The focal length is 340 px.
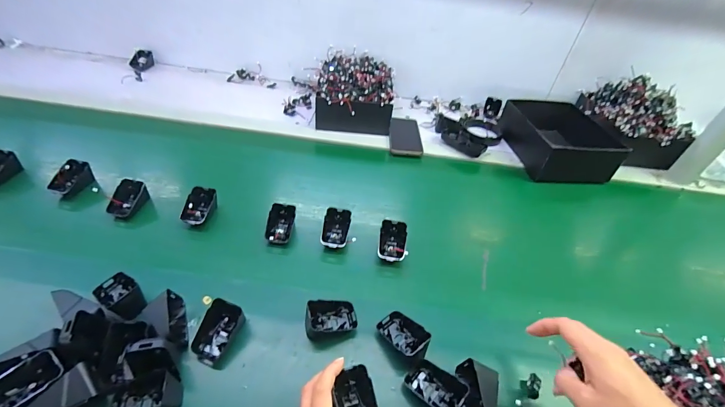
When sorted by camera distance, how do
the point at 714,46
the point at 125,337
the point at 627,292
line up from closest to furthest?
the point at 125,337, the point at 714,46, the point at 627,292

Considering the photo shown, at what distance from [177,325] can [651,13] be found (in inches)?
46.70

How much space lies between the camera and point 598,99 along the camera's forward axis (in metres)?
0.883

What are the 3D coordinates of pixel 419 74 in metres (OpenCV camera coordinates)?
(0.162, -0.367, 0.960)

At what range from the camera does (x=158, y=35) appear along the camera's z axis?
1082 mm

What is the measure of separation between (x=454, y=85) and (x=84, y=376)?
3.187 ft

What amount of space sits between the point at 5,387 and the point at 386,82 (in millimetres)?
821

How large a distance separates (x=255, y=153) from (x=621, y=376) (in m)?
0.979

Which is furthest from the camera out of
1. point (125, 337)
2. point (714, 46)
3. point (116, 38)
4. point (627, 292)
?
point (116, 38)

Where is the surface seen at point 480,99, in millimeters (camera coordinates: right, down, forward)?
(337, -298, 969)

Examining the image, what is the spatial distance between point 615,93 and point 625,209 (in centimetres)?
29.9

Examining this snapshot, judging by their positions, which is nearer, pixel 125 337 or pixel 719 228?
pixel 125 337

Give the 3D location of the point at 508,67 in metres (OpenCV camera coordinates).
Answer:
(0.398, -0.371, 0.924)

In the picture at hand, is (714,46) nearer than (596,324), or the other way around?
(714,46)

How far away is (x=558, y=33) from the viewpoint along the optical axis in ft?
2.830

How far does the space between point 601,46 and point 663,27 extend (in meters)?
0.129

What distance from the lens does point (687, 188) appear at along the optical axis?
784 millimetres

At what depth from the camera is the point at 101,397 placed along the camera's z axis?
1.246 feet

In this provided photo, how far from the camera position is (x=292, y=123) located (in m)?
0.841

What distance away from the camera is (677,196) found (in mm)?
797

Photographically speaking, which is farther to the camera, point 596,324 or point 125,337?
point 596,324

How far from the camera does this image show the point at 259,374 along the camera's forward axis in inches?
16.31

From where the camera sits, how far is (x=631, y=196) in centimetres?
84.8
